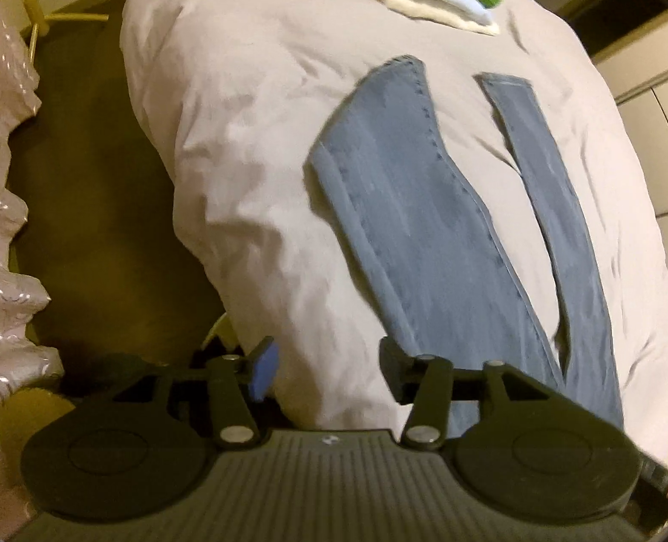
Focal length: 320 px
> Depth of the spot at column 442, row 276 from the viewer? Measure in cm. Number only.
30.0
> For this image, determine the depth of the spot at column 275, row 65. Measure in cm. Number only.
27.6
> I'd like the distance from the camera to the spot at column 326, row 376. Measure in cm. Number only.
27.4
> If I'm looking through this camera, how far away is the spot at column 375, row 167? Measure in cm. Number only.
28.4
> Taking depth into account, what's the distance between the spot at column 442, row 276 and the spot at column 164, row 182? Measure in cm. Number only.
79.6
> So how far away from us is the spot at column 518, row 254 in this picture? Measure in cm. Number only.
36.7
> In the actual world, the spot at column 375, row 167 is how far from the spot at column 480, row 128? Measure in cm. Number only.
21.0
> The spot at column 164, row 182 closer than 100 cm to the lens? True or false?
true
